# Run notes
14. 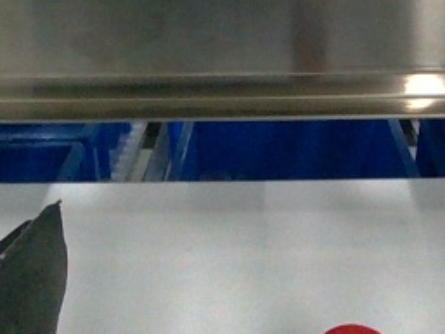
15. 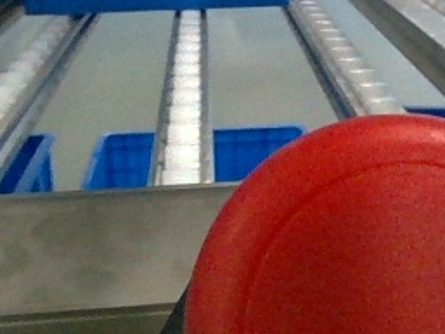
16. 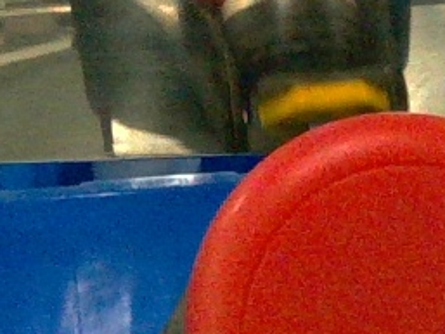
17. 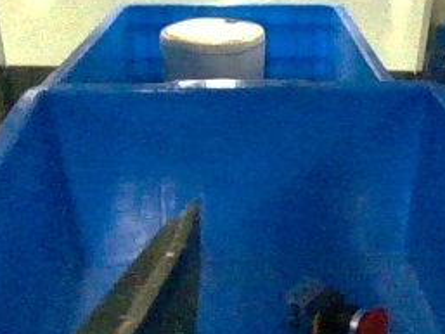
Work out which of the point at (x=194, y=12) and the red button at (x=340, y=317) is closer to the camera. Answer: The closer one is the red button at (x=340, y=317).
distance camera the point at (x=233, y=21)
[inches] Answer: About 38.3 in from the camera.
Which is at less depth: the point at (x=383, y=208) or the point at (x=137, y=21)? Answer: The point at (x=383, y=208) is the nearer one.
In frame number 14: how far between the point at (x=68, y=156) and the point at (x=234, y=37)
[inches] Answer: That's roughly 27.9 in.
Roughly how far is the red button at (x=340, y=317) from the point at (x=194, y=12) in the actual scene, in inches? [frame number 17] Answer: My estimate is 23.1 in.
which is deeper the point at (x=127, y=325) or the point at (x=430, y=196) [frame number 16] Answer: The point at (x=127, y=325) lies farther out.
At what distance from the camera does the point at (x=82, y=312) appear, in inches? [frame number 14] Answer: Estimated at 17.3 in.
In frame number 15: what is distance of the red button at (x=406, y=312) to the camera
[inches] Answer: Estimated at 2.5 in.
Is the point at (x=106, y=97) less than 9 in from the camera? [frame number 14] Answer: No
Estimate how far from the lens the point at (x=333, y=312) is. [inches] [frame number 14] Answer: It's 16.6 in away.
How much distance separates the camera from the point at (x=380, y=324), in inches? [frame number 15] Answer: Estimated at 2.5 in.
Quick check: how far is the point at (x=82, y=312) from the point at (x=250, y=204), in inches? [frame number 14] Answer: Around 5.4 in.
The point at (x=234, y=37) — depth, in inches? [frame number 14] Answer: The camera is 16.4 in from the point at (x=234, y=37).
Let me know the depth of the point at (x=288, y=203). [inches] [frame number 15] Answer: It's 2.6 in away.
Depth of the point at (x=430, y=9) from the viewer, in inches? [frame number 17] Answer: Close to 37.2 in.
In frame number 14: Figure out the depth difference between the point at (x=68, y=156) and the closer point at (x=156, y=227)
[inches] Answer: Something like 23.1 in.
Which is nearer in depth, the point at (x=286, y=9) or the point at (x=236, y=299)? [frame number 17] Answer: The point at (x=236, y=299) is nearer.
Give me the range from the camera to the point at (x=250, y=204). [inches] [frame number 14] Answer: It's 19.9 in away.
